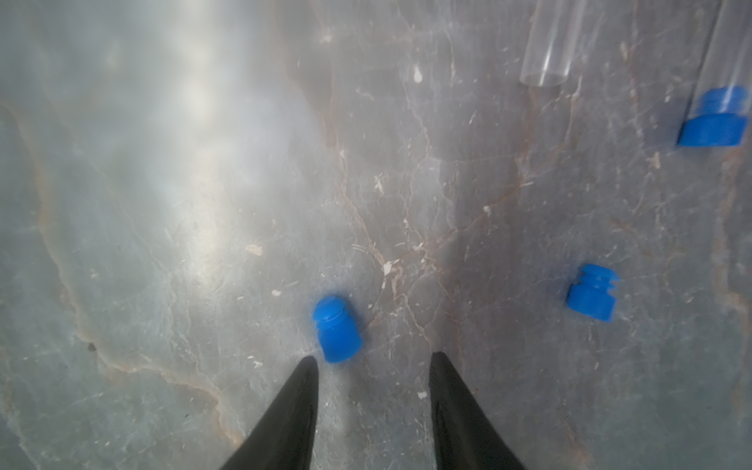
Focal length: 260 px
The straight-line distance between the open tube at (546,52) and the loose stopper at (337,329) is 13 cm.
